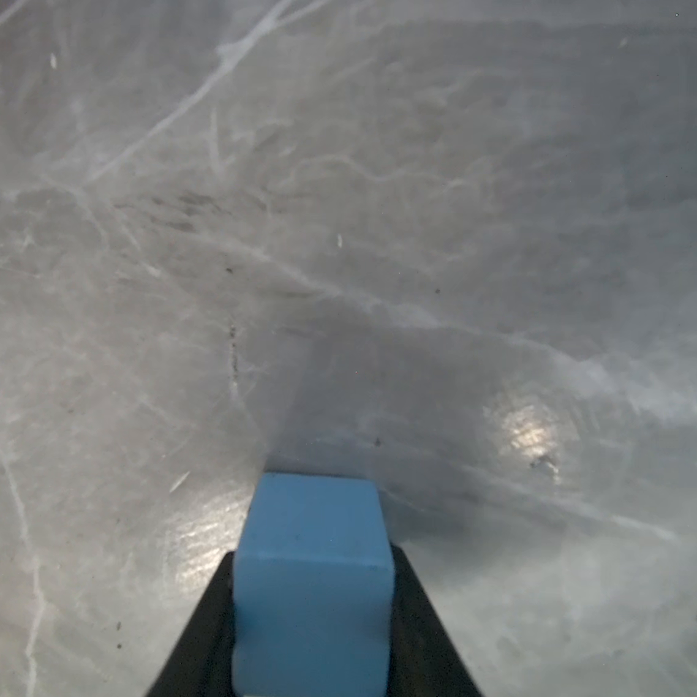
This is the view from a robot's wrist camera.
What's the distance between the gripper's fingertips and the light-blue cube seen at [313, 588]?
0.8in

